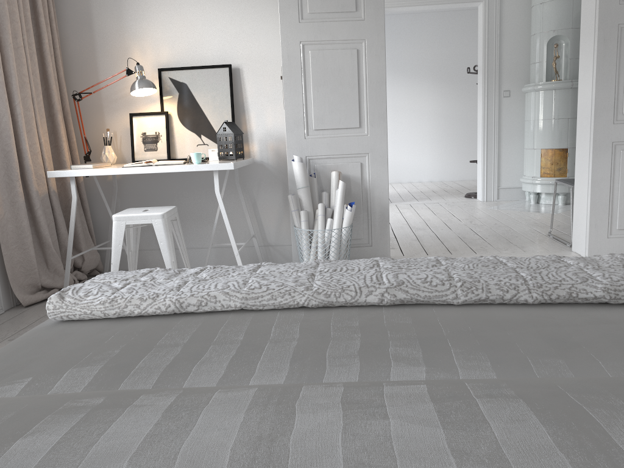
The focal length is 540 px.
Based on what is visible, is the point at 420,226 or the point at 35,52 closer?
the point at 35,52

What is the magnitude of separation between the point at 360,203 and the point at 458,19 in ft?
21.5

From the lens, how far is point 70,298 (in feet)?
3.83

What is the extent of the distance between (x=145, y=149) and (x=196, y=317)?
2744mm

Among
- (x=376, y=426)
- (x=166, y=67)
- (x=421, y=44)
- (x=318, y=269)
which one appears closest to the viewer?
(x=376, y=426)

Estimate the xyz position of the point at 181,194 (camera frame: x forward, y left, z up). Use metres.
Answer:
(3.77, 0.91, 0.27)

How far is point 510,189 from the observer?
6583 mm

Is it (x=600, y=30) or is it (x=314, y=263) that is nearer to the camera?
(x=314, y=263)

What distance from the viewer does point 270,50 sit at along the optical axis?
3557 mm

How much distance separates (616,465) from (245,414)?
14.4 inches

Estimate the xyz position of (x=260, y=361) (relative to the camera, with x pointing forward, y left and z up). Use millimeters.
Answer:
(880, 84, -211)

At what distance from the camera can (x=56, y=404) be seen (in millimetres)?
703

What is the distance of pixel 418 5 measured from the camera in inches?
248

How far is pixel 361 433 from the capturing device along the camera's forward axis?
543mm

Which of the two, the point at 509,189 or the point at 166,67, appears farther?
the point at 509,189

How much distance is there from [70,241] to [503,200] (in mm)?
5084

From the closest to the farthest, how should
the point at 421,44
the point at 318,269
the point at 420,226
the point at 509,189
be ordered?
1. the point at 318,269
2. the point at 420,226
3. the point at 509,189
4. the point at 421,44

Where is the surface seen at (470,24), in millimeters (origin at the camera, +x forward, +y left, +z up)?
(8873, -2596, 3406)

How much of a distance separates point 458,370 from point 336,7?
9.95ft

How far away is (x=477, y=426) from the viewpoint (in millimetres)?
546

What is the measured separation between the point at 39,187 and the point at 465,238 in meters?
3.19

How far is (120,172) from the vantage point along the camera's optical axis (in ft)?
10.1

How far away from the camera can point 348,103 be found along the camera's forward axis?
137 inches
